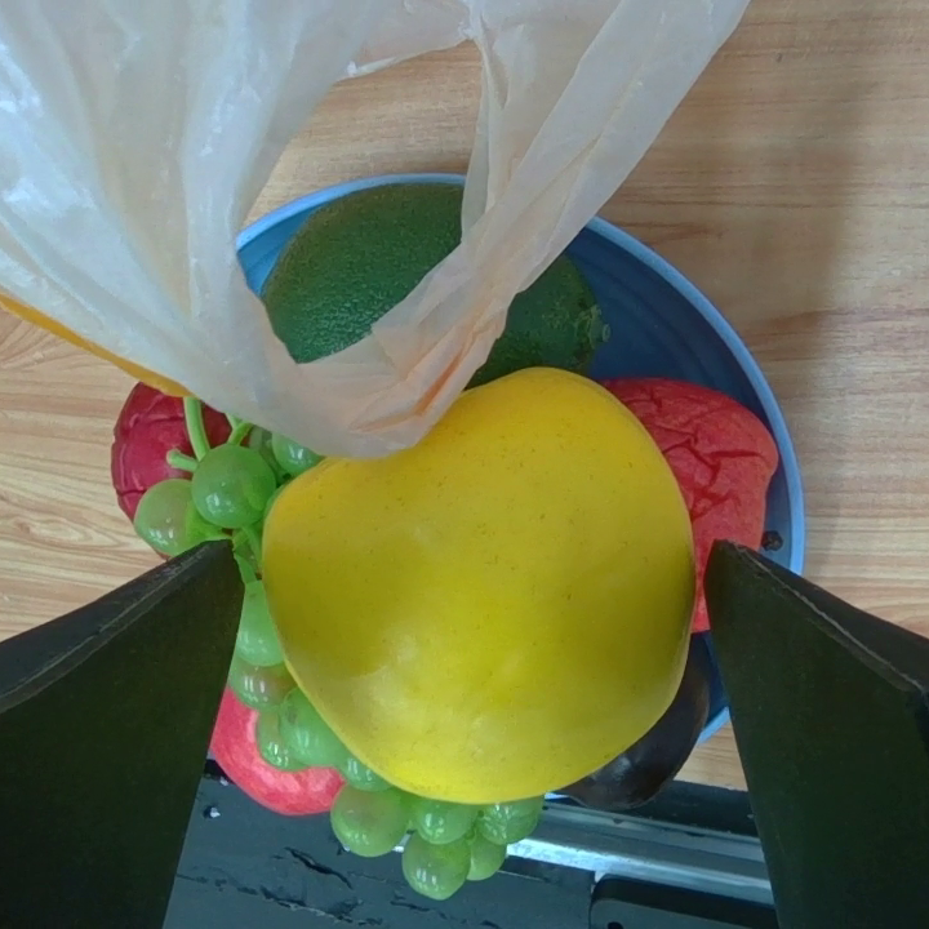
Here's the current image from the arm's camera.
Q: Let me know the depth of the spot near (481, 582).
A: About 12.3 centimeters.
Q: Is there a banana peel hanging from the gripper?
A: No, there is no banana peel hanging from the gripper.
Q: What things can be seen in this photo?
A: In view are a yellow fruit, a bunch of green grapes, a dark green fruit, some red fruit-like items, a dark purplish-black item, a blue dish, a translucent plastic bag, a wood-grain surface and two dark gripper jaws.
Q: gripper to the blue plate near (715, 358): go left or go right?
A: Right.
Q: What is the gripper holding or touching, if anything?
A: The gripper appears to be holding a large, smooth yellow fruit between its two dark jaws.
Q: How much lateral travel brings the tool tip in line with the spot near (481, 582)?
A: Right: 0.2 centimeters.
